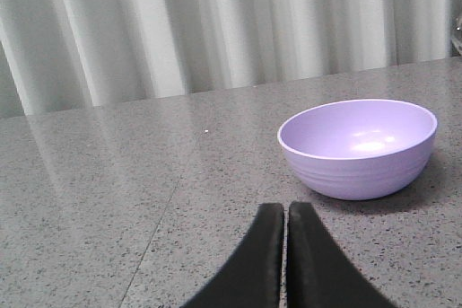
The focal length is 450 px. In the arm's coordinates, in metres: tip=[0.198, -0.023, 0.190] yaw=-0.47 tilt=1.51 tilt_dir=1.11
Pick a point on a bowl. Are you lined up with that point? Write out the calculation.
Bowl: pixel (357, 149)
Spot straight below the gripper: below the image
Offset right in the image ≈ 0.057 m
Offset up in the image ≈ 0.292 m
Image right, in the arm's axes = (cos(yaw), sin(yaw)) = (cos(-0.47), sin(-0.47)) = (0.892, -0.453)
Image up, in the arm's axes = (-sin(yaw), cos(yaw)) = (0.453, 0.892)
Move = offset right · image right + offset up · image up = 0.057 · (0.892, -0.453) + 0.292 · (0.453, 0.892) = (0.183, 0.235) m
Target = tip + move = (0.198, -0.023) + (0.183, 0.235) = (0.381, 0.212) m
Length of the move = √(0.183² + 0.235²) = 0.298 m
Lined up (within 0.02 m)? 0.298 ≥ 0.02, so no
